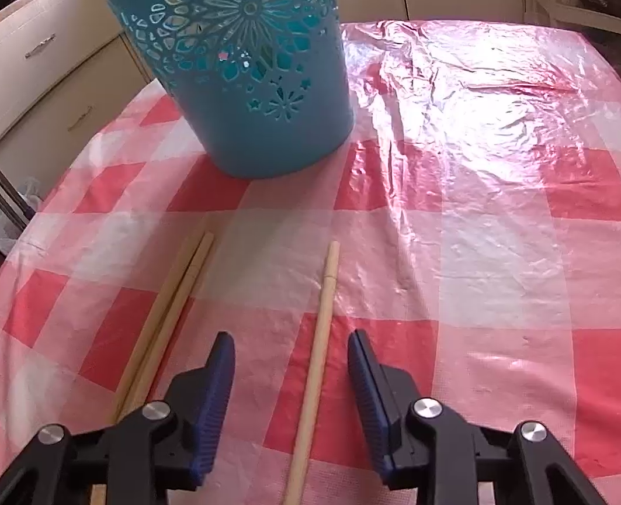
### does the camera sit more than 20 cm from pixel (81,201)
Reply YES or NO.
YES.

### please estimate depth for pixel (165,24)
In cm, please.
12.4

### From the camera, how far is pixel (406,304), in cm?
13.5

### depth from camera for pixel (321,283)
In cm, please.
15.3

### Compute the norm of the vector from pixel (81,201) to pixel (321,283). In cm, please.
22.9

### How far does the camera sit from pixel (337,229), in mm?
169

